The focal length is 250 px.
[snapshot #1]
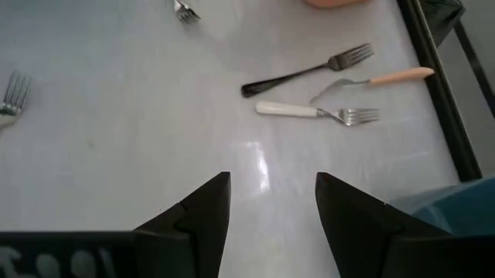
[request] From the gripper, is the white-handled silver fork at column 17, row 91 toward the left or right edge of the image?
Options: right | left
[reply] left
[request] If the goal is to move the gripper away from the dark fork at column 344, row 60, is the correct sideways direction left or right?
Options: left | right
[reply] left
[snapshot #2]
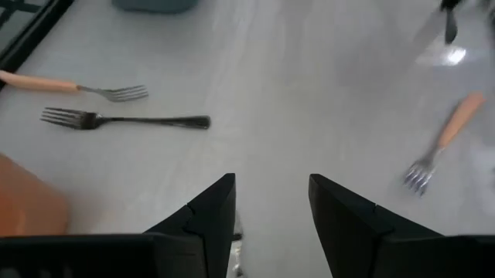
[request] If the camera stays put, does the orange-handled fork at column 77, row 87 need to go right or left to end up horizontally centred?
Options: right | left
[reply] right
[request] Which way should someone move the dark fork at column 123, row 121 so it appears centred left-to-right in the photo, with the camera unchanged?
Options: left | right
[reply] right
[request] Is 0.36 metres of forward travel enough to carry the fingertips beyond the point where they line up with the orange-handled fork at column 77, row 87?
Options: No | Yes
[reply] Yes
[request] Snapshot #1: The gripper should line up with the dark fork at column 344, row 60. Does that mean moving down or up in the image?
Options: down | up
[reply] up
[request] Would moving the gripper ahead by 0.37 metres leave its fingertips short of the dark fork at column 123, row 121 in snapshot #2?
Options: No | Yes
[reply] No
